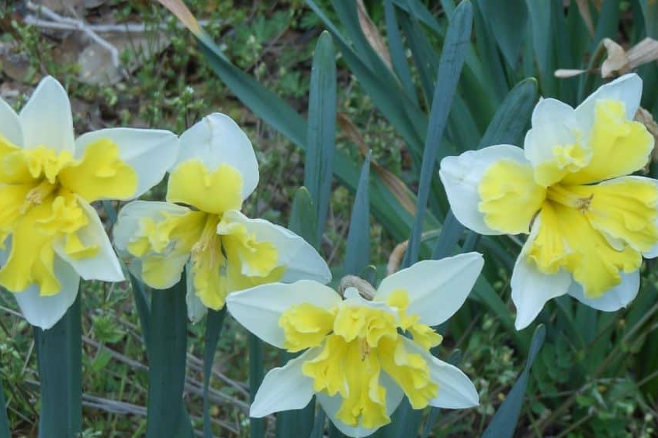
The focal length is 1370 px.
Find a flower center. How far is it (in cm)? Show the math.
Position in the image: (359, 356)
Edges: (286, 309), (431, 398)
Apparent size = √((431 − 286)² + (398 − 309)²) = 170 px
Actual size ≈ 5.5 cm
Distance from the camera = focal length × actual size / apparent size = 1370 × 5.5 / 170 = 44.3 cm
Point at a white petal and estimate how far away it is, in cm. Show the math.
Position in the image: (285, 248)
Edges: (227, 211), (330, 280)
Apparent size = √((330 − 227)² + (280 − 211)²) = 124 px
Actual size ≈ 4.0 cm
Distance from the camera = focal length × actual size / apparent size = 1370 × 4.0 / 124 = 44.2 cm
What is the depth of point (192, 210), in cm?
44.7
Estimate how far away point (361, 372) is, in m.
0.44
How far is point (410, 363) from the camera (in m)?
0.44
